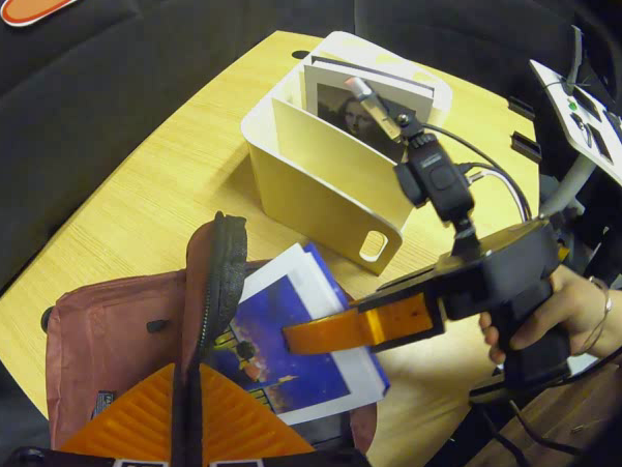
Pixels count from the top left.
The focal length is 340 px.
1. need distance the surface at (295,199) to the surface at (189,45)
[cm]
41.0
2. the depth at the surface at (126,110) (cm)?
46.0
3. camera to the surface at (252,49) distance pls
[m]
0.782
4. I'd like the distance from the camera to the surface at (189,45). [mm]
514
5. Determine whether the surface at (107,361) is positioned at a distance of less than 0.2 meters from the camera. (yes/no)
No
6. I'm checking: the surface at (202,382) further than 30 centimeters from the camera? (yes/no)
No
